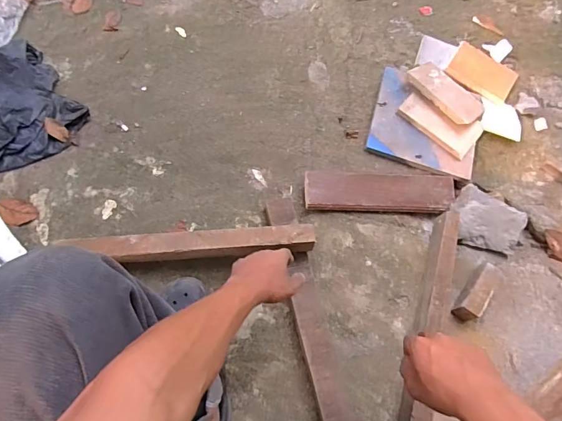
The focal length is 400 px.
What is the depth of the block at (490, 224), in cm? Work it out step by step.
Opposite edges: (452, 206), (518, 242)
Real size ≈ 16.0 cm
Size in pixels = √((518 − 452)² + (242 − 206)²) = 75 px
Distance = focal length × real size / size in pixels = 400 × 16.0 / 75 = 85.3 cm
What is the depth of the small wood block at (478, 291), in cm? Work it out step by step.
Opposite edges: (493, 265), (461, 321)
Real size ≈ 12.9 cm
Size in pixels = √((493 − 461)² + (321 − 265)²) = 64 px
Distance = focal length × real size / size in pixels = 400 × 12.9 / 64 = 80.6 cm
